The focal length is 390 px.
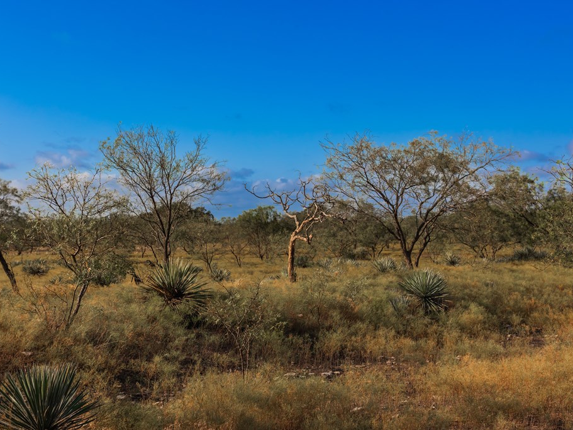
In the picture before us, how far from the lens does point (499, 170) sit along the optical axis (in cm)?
2218

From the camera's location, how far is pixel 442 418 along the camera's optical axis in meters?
7.01

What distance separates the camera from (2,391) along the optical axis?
557cm

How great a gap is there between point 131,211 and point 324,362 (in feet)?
53.3

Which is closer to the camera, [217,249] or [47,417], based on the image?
[47,417]

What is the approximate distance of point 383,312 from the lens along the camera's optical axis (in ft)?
49.0

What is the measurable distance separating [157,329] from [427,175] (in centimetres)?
1738

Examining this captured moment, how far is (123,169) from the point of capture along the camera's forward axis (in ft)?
69.6

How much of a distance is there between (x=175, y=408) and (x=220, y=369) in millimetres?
3553

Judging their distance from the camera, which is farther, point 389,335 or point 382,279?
point 382,279

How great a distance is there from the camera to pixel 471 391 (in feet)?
26.5

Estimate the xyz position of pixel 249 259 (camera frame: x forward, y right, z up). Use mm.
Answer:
(43780, -4184, -5017)

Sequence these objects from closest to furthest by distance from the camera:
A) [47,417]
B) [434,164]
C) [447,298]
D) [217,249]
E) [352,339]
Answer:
1. [47,417]
2. [352,339]
3. [447,298]
4. [434,164]
5. [217,249]

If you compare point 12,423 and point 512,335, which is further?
point 512,335

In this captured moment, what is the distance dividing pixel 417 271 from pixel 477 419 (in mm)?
12349

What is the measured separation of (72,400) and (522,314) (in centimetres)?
1716

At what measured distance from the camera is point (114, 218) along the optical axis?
2295 centimetres

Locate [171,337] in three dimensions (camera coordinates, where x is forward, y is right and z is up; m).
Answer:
(11.44, -3.40, -3.62)

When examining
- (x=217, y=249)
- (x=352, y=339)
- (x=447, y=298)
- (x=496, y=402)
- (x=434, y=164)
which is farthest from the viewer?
(x=217, y=249)

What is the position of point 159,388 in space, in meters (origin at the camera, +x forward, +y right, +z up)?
(8.65, -2.84, -3.86)

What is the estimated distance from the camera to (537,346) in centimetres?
1302

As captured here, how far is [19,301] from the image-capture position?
12416 millimetres

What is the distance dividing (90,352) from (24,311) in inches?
125
